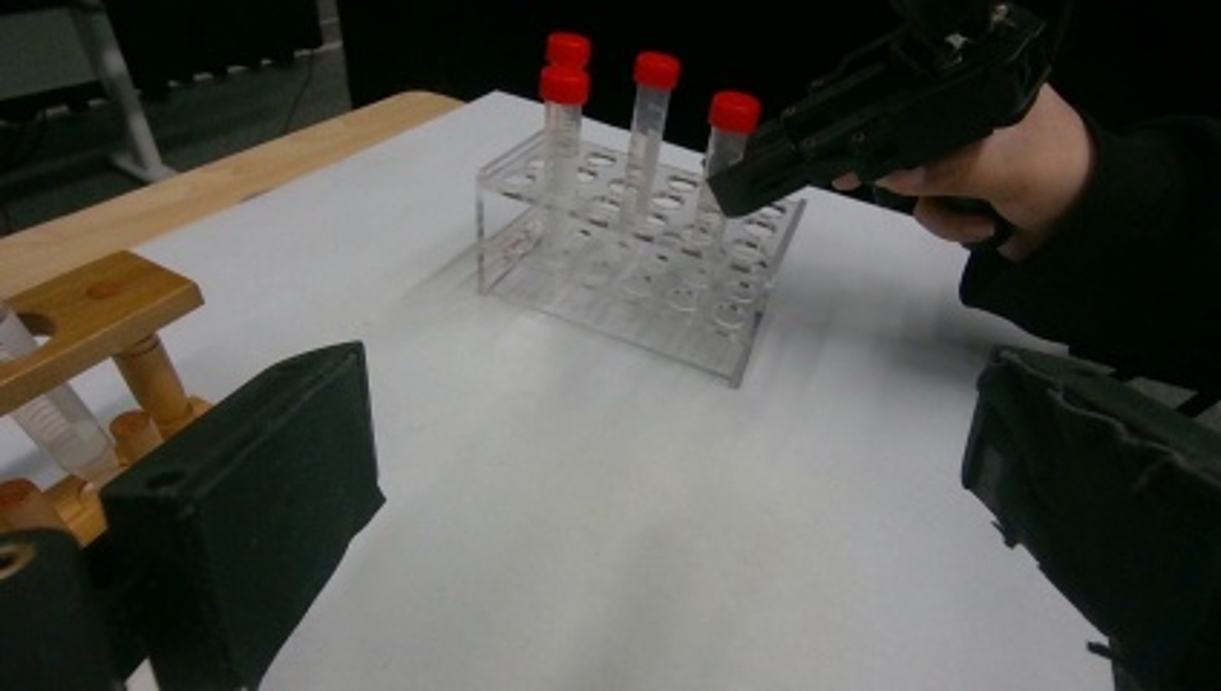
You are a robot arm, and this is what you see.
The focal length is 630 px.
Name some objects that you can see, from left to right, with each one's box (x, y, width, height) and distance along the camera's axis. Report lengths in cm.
1. wooden test tube rack: [0, 250, 207, 297]; 18.9 cm
2. clear plastic tube: [0, 302, 121, 185]; 18.8 cm
3. clear plastic tube rack: [475, 132, 328, 257]; 29.9 cm
4. red-capped test tube: [539, 63, 51, 187]; 27.2 cm
5. red-capped test tube: [544, 32, 46, 37]; 31.5 cm
6. red-capped test tube: [619, 52, 61, 187]; 30.3 cm

